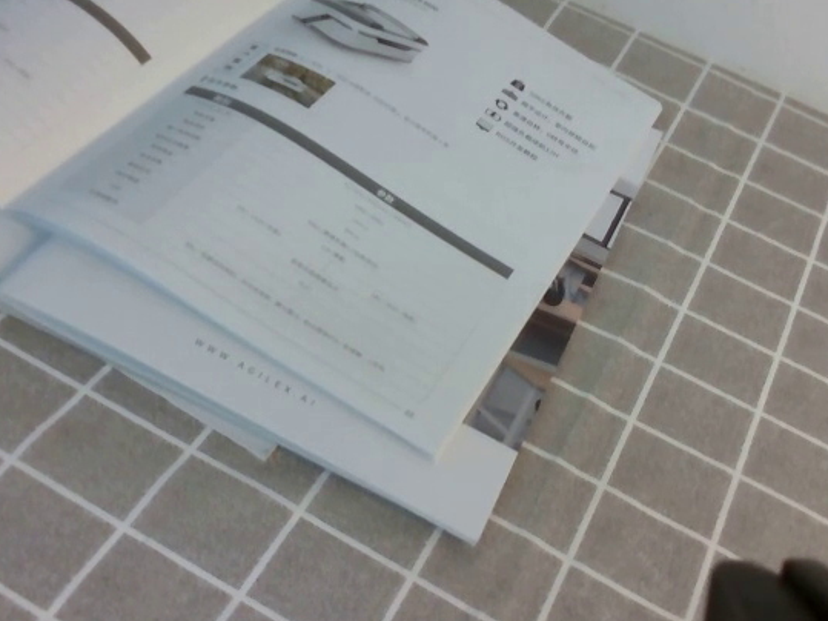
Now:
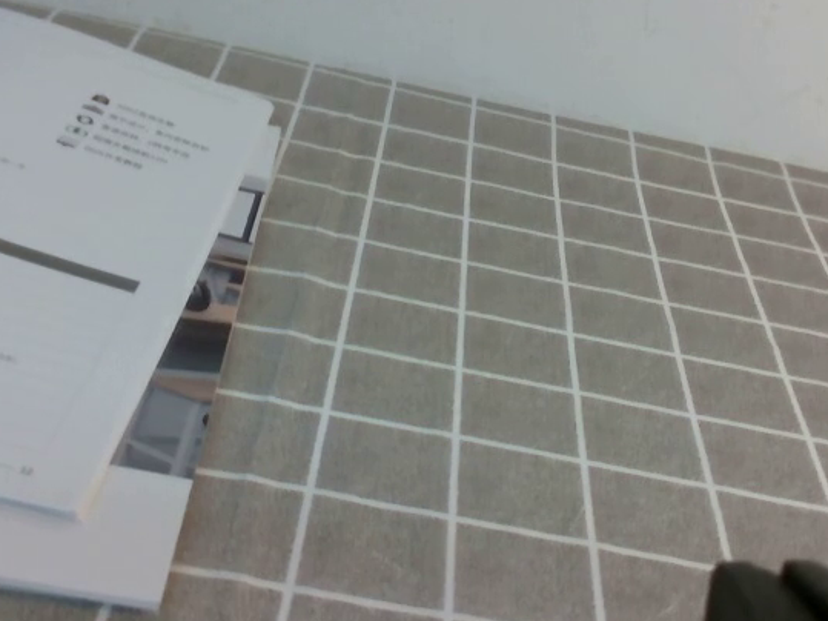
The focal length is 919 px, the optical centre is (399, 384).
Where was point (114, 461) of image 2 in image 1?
[465, 422]
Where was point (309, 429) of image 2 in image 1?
[614, 432]
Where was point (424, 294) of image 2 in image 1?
[748, 330]
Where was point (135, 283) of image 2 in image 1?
[510, 270]
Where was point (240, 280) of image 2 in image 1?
[591, 283]
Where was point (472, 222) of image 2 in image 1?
[815, 265]
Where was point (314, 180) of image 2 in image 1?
[678, 191]
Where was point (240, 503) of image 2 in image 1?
[547, 479]
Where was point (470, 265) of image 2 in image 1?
[800, 310]
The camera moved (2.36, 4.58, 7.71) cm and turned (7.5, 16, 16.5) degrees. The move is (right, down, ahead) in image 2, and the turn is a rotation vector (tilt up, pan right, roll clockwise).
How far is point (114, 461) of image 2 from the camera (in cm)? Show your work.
In image 1: (465, 422)
Lens distortion: small
With the camera's turn undone = (465, 422) rotated by (-7.5, -16, -16.5) degrees = (234, 561)
Shift in x = 234 - 114 = 120 px
Pixels from centre = 234 - 399 = -165 px
Depth = (focal length * move right - pixels from centre * move ahead) / shift = (919 * 2.36 - (-165) * 7.71) / 120 = (2168.84 - (-1272.15)) / 120 = 3440.99 / 120 = 28.7 cm
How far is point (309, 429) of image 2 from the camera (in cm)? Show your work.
In image 1: (614, 432)
Lens distortion: small
With the camera's turn undone = (614, 432) rotated by (-7.5, -16, -16.5) degrees = (380, 524)
Shift in y = 524 - 429 = 95 px
Pixels from centre = 524 - 384 = 140 px
Depth = (focal length * move down - pixels from centre * move ahead) / shift = (919 * 4.58 - 140 * 7.71) / 95 = (4209.02 - 1079.4) / 95 = 3129.62 / 95 = 32.9 cm
